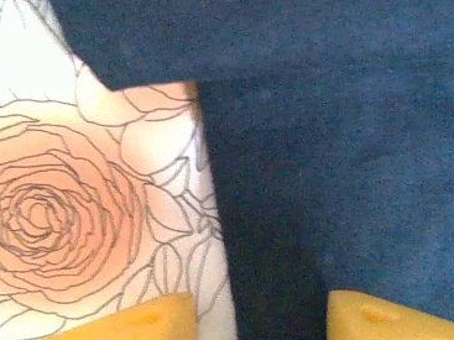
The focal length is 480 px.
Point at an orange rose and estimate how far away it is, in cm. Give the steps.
Position in the image: (40, 207)
Endpoints: (6, 295), (75, 108)
Size in the image = √((75 − 6)² + (295 − 108)²) = 199 px
Actual size ≈ 3.9 cm
Depth = focal length × actual size ÷ size in the image = 480 × 3.9 ÷ 199 = 9.4 cm
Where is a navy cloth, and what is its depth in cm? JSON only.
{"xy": [405, 19], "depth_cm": 8.4}
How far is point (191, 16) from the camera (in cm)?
8.3
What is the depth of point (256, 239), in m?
0.09
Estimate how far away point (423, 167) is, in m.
0.09
